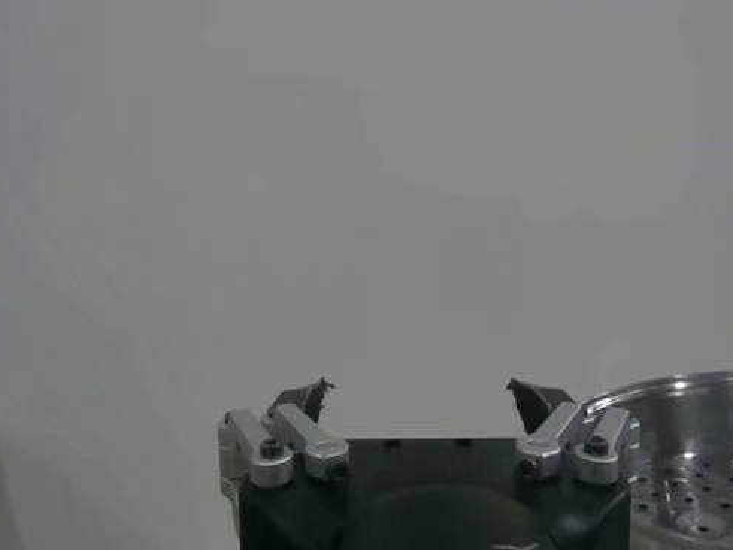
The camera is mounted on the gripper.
- Pixel (x=50, y=319) — depth?
- 66.3 centimeters
- How distant is pixel (x=250, y=322) from pixel (x=272, y=153)?
- 21.7 centimeters
- In this picture, how far from the camera is pixel (x=250, y=322)?
- 64.6 centimeters
- Please report the distance between the lens and pixel (x=60, y=417).
- 68.0 centimeters
- What's the camera's distance to pixel (x=32, y=476)?
- 69.5 centimeters
- please estimate depth for pixel (x=233, y=124)
- 61.9 centimeters
- is the camera less than 100 centimeters away from pixel (x=400, y=235)
- yes
